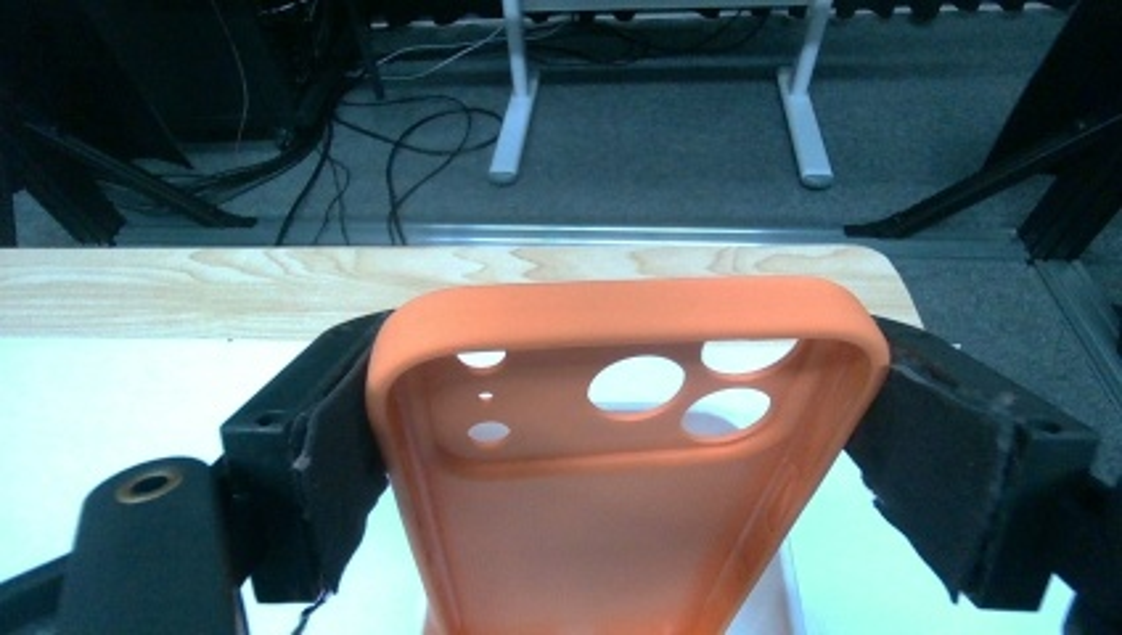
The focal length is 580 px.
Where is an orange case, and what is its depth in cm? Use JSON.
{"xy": [596, 522], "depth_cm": 10.5}
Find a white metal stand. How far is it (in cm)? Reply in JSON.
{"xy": [816, 175], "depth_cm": 132.9}
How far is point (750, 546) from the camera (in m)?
0.12
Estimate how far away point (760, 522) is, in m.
0.11
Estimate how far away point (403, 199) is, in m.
1.41
